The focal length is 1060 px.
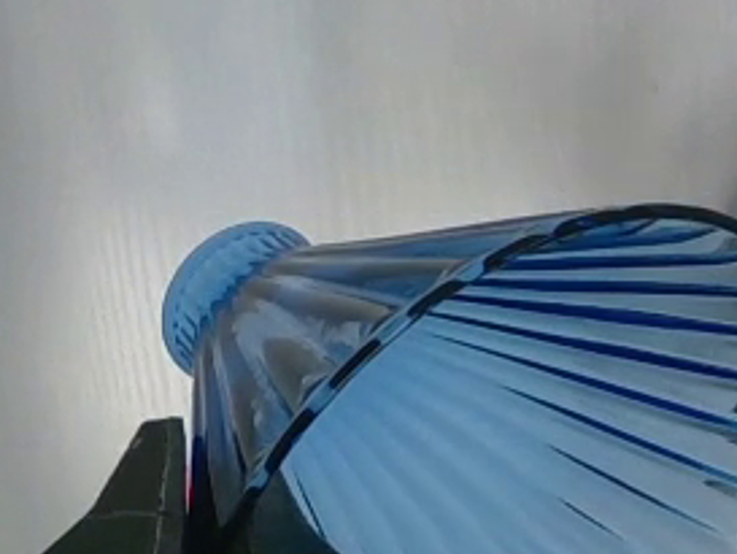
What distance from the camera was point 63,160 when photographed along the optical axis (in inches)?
11.86

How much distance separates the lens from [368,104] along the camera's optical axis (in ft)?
1.064

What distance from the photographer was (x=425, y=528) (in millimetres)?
171

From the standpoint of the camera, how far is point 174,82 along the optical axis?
0.305m

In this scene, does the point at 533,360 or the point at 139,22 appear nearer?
the point at 533,360

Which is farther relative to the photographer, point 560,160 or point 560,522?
point 560,160

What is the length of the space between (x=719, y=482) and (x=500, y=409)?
3.3cm

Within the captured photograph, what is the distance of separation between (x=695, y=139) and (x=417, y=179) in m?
0.093

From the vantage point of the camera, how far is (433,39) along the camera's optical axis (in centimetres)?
32.5

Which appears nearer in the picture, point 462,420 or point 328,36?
point 462,420

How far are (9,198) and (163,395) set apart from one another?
79 millimetres

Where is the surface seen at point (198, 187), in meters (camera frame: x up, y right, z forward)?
(0.027, -0.051, 0.315)

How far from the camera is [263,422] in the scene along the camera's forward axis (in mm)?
114

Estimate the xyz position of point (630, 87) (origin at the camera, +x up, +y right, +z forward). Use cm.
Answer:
(5.8, 8.0, 34.8)

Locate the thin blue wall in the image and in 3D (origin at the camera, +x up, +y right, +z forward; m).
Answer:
(203, 501), at (-0.024, -0.018, 0.111)

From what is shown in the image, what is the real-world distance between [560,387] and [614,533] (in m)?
0.024

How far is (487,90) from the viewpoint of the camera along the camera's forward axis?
0.334m

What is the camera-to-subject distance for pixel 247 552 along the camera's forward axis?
96mm
